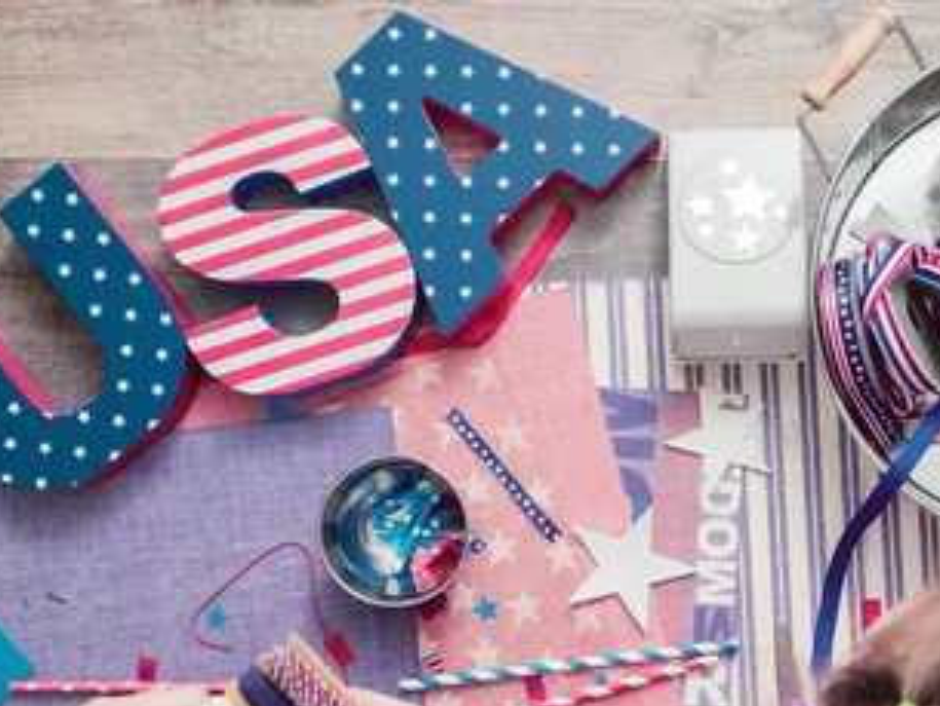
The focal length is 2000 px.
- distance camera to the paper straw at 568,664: 1.153 metres
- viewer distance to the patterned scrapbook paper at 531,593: 1.163 metres
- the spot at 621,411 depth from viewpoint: 1.169 metres
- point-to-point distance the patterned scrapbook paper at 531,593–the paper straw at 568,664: 0.047 metres
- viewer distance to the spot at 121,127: 1.183 metres
